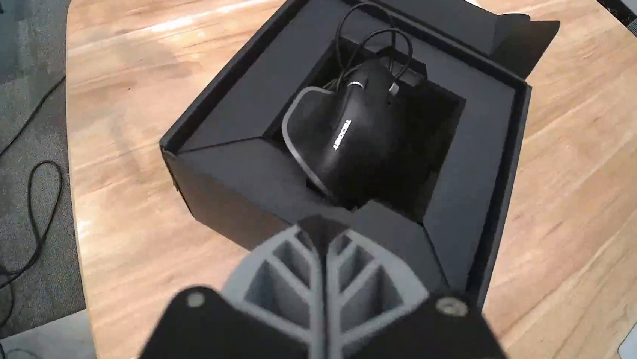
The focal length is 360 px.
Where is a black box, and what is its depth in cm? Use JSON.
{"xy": [237, 177], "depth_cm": 23.1}
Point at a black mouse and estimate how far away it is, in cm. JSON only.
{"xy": [344, 133], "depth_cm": 23.1}
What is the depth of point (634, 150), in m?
0.513
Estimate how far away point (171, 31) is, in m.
0.476
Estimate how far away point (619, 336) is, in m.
0.355
